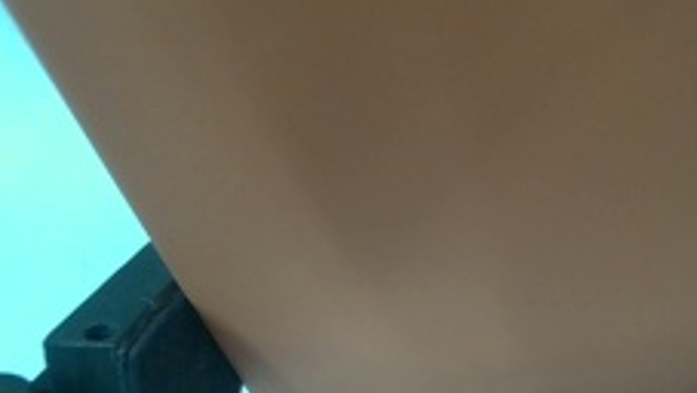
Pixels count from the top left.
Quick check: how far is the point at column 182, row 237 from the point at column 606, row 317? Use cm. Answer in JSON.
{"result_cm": 4.2}
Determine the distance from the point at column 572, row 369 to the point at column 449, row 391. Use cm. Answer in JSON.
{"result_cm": 1.7}
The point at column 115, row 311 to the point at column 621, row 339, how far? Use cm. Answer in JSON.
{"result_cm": 5.4}
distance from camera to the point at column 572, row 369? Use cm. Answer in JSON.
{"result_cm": 7.4}
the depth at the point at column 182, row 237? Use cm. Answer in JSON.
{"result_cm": 6.5}
